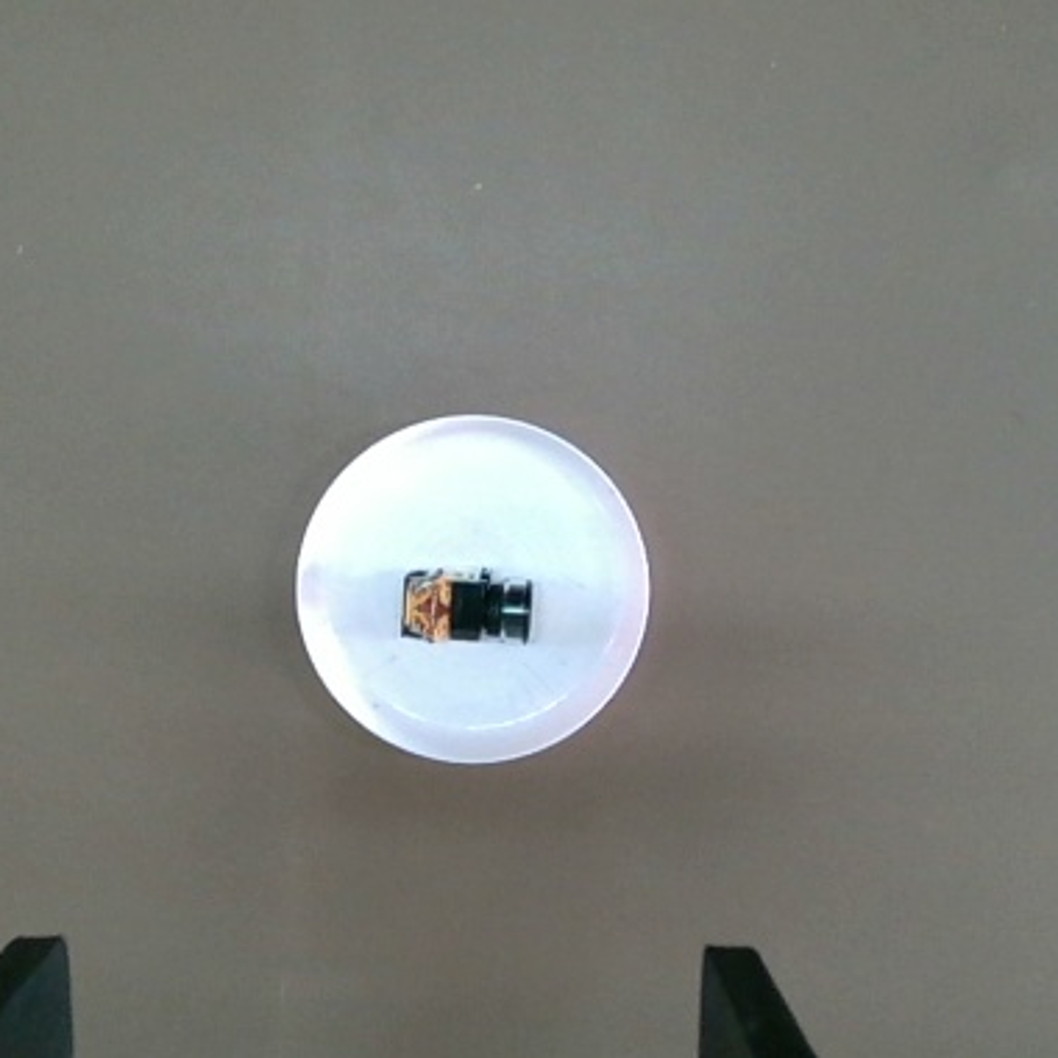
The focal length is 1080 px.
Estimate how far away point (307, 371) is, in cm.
56.5
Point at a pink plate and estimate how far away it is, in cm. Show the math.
Position in the image: (516, 716)
Edges: (349, 466), (597, 714)
Size in the image = sqrt((597 - 349)**2 + (714 - 466)**2) = 351 px
True size ~ 18.6 cm
Depth = focal length * true size / size in the image = 1080 * 18.6 / 351 = 57.2 cm
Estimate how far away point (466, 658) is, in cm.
58.4
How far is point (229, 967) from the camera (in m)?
0.617
